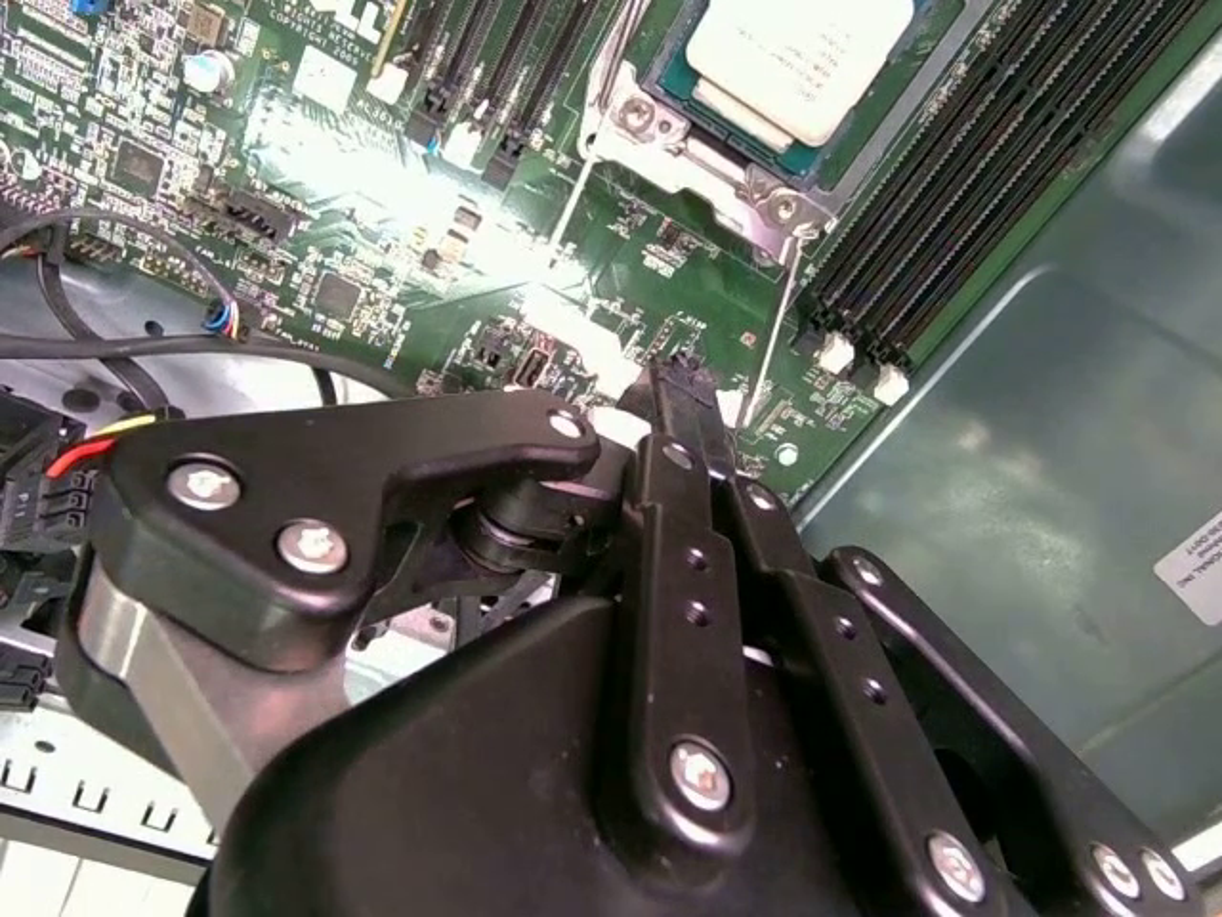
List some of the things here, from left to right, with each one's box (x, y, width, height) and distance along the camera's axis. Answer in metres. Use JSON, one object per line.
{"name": "green computer motherboard", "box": [0, 0, 1222, 501], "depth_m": 0.203}
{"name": "black cable", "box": [36, 256, 134, 155], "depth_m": 0.212}
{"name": "black cable", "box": [311, 367, 27, 40], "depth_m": 0.240}
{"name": "black RAM slot", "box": [483, 0, 120, 189], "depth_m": 0.192}
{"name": "black RAM slot", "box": [487, 0, 65, 120], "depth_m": 0.183}
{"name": "black RAM slot", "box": [810, 0, 259, 306], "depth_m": 0.201}
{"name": "black RAM slot", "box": [853, 0, 270, 338], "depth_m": 0.189}

